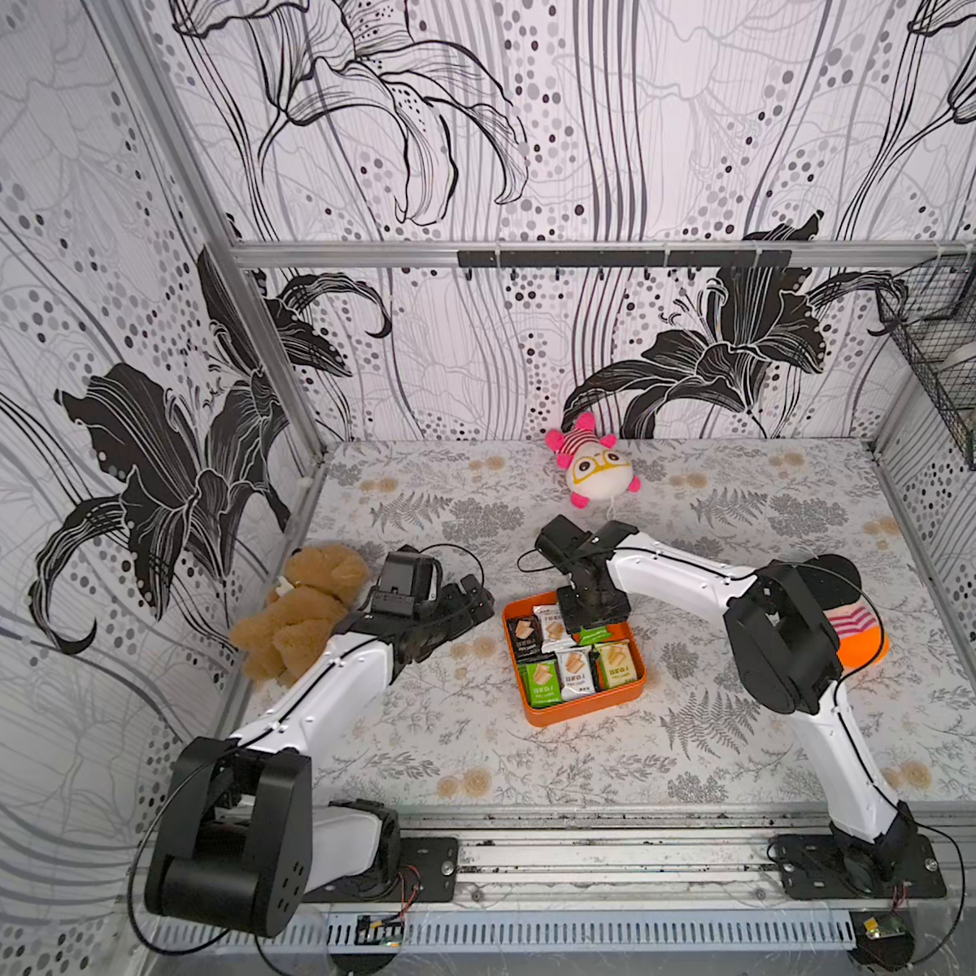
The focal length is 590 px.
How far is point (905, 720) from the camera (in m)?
0.873
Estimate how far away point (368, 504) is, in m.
1.145
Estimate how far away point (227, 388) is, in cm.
96.4
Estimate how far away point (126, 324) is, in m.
0.740
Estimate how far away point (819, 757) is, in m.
0.622
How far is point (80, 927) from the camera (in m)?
0.692
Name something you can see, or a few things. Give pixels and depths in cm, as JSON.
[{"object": "tan teddy bear plush", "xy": [321, 579], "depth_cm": 93.0}, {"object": "aluminium corner frame post", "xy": [251, 310], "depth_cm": 99.5}, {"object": "white pink owl plush", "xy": [594, 469], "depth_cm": 109.8}]
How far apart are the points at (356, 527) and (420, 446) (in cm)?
22.6
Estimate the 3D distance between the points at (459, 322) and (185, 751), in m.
0.805
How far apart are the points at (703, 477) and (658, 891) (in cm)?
71.3
